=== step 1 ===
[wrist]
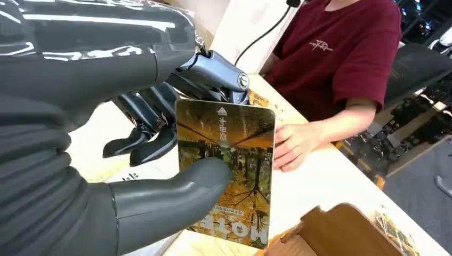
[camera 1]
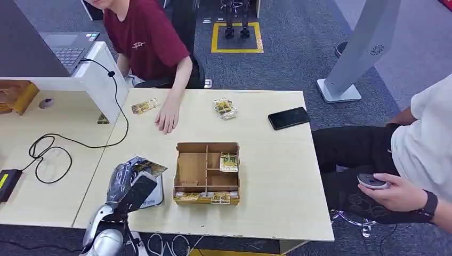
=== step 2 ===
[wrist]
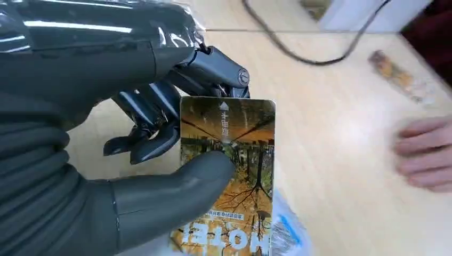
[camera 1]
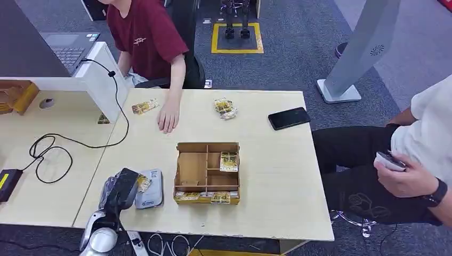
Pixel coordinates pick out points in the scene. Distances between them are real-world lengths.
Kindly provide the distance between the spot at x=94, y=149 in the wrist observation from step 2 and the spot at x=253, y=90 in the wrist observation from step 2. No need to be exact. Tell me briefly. ~158mm
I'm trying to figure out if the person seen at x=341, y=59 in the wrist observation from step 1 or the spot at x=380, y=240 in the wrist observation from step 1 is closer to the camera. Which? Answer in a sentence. It looks like the spot at x=380, y=240 in the wrist observation from step 1 is nearer.
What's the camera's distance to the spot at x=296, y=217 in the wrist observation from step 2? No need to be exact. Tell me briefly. Close to 178mm.
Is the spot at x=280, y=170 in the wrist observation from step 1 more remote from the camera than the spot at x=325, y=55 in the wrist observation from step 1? no
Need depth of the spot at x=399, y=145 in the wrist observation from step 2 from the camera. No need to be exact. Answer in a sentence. The depth is 266mm.
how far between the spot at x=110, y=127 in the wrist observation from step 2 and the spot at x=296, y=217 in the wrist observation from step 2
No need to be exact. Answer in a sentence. I get 168mm.
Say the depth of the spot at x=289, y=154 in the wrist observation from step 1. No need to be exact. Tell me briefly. Around 382mm.
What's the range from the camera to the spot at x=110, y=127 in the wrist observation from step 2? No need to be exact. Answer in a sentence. The depth is 190mm.
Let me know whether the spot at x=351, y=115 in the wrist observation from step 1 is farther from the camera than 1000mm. no
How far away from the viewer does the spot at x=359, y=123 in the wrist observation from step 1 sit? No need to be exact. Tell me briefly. Estimated at 489mm.
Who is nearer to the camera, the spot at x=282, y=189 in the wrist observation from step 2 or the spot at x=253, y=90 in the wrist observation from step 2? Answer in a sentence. That would be the spot at x=282, y=189 in the wrist observation from step 2.
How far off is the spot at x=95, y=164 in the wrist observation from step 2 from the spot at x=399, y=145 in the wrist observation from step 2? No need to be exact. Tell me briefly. Best guess: 315mm.
